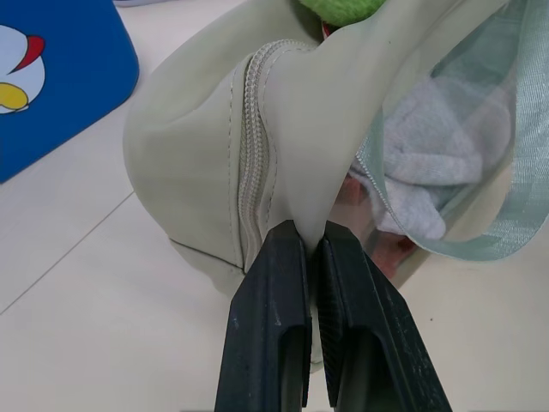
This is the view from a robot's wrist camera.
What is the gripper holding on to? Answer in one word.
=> Bag
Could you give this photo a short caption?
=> Gripper pinching a pale green bag
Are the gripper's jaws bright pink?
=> No, the gripper's jaws are black.
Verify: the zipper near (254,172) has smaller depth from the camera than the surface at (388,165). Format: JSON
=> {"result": true}
